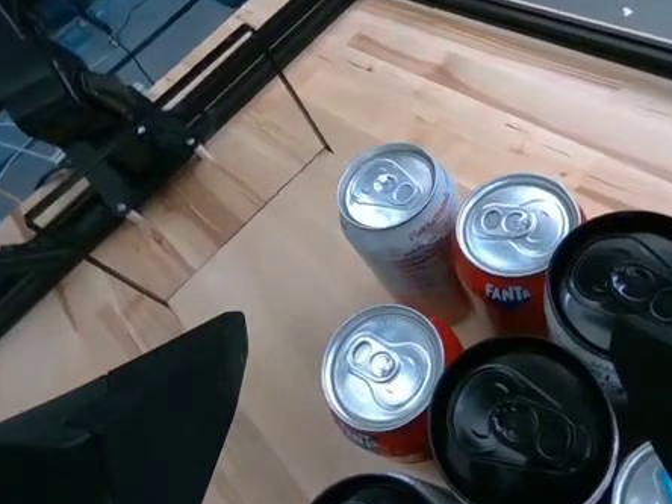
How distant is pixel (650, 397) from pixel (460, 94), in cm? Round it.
45 cm
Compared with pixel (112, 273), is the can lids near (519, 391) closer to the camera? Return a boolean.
true
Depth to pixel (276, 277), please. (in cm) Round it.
41 cm
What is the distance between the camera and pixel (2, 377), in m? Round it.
0.56 m
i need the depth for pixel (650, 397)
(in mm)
87 mm
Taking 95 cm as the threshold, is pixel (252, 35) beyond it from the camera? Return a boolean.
false
